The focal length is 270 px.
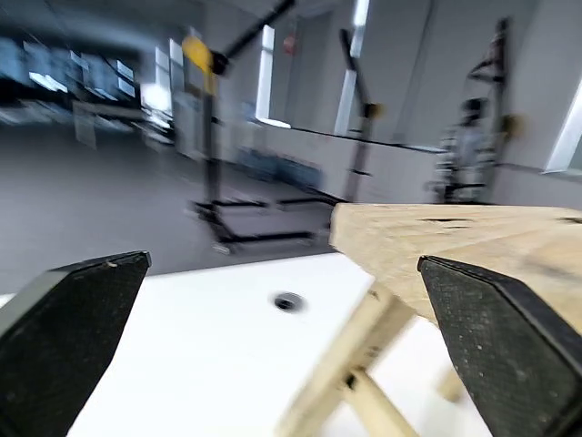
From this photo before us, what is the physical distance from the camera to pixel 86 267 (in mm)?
71

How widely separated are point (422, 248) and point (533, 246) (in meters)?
0.070

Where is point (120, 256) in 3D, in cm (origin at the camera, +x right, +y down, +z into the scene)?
(-5.2, 0.5, 8.4)

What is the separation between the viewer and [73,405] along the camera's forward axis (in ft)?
0.209

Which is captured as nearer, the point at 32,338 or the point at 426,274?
the point at 32,338

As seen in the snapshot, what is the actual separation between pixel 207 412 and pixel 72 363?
9.92 inches

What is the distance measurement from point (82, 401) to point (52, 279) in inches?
1.22

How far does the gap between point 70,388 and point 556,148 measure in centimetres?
270.4

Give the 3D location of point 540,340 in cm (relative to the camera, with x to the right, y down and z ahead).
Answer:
(4.8, 1.9, 5.3)

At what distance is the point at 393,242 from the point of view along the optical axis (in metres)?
0.113

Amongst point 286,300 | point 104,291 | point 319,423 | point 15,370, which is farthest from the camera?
point 286,300

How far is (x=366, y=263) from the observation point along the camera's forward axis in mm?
122

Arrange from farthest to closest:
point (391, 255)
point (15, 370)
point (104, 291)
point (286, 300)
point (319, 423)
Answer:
point (286, 300) > point (319, 423) > point (391, 255) > point (104, 291) > point (15, 370)

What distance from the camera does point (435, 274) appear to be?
86mm

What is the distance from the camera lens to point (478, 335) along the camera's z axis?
0.068 metres

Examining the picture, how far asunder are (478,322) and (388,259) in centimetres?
4.7

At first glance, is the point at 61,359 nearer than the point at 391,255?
Yes

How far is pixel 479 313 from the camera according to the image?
6.7 centimetres

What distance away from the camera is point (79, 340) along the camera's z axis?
0.067 m

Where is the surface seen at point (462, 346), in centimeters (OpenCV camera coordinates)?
(4.6, 2.9, 7.4)

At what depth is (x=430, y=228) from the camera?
130 millimetres

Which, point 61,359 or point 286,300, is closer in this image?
point 61,359
